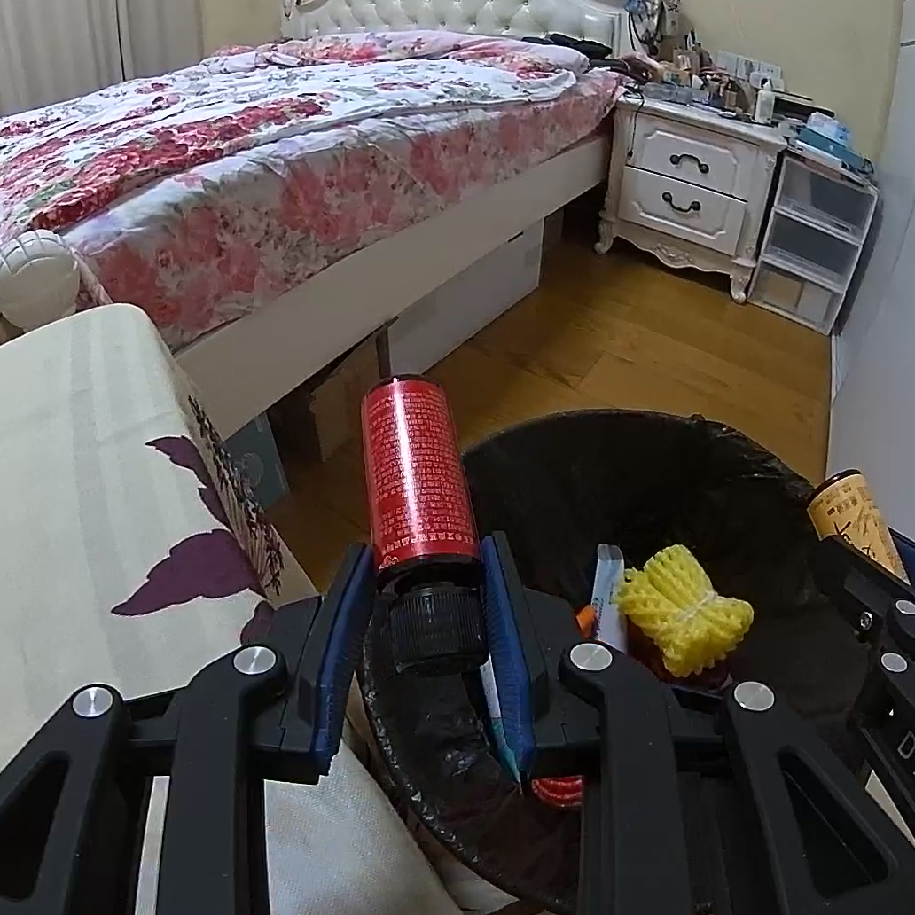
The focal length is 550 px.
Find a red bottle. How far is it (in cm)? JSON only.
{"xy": [420, 512], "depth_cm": 11.4}
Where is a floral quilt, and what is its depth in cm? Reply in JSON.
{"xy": [214, 183], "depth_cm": 57.5}
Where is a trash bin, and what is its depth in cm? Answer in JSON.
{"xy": [637, 480], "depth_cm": 32.7}
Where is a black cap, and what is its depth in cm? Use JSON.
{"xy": [441, 632], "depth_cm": 10.3}
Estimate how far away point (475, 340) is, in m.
1.36
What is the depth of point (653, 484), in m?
0.33
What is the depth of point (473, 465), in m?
0.29
